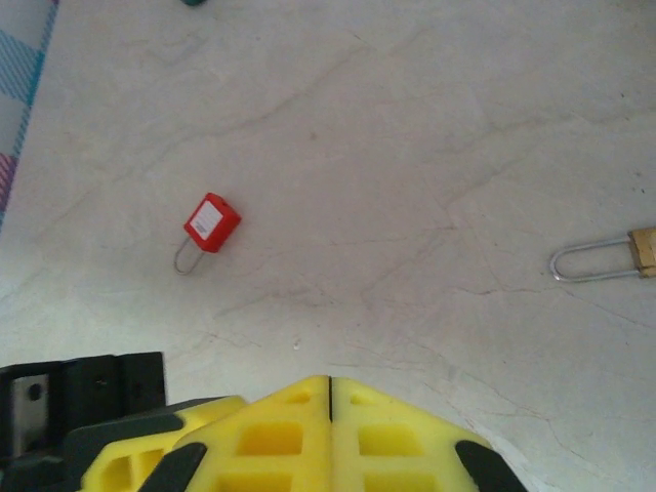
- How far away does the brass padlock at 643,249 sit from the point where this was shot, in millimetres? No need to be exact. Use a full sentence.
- The camera sees the brass padlock at 643,249 at a depth of 242mm.
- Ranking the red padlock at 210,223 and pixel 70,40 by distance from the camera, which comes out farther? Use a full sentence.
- Between the red padlock at 210,223 and pixel 70,40, the more distant from the lens is pixel 70,40.
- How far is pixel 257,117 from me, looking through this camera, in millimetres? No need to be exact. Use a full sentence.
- In this image, the depth of pixel 257,117 is roughly 403mm.
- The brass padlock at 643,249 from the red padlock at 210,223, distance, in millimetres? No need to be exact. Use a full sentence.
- The real-world distance between the brass padlock at 643,249 and the red padlock at 210,223 is approximately 333mm.
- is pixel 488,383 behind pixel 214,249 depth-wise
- Nope
